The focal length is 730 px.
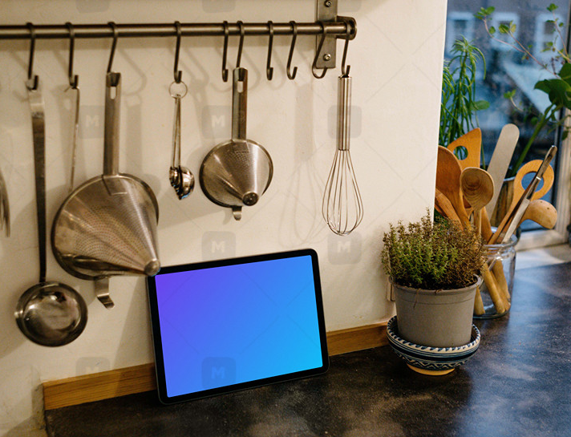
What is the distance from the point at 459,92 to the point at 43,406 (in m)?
1.03

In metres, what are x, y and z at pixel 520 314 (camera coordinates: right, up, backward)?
(0.46, -0.19, -1.42)

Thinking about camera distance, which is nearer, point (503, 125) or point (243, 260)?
point (243, 260)

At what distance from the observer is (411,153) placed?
1.22 m

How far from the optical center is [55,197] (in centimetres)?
100

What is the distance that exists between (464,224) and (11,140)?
0.79 meters

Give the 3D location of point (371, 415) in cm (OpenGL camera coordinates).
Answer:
(13, -29, -106)

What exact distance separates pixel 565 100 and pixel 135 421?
102 cm

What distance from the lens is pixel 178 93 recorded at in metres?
1.02

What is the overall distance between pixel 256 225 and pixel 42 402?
1.35 ft

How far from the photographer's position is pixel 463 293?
1123mm

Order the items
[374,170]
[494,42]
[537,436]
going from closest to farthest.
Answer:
[537,436] → [374,170] → [494,42]

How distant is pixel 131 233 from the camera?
97 centimetres

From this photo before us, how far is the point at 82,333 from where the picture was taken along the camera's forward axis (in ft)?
3.50

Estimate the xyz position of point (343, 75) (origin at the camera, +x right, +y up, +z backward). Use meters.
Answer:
(0.09, 0.22, -1.10)

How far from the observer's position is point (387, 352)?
49.6 inches

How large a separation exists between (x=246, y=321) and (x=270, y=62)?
0.40m

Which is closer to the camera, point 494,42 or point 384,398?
point 384,398

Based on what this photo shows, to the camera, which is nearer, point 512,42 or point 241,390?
point 241,390

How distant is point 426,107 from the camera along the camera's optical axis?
121cm

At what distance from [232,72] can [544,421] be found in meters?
0.68

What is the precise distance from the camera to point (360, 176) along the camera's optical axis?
118cm

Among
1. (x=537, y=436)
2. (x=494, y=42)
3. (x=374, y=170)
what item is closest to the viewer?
(x=537, y=436)
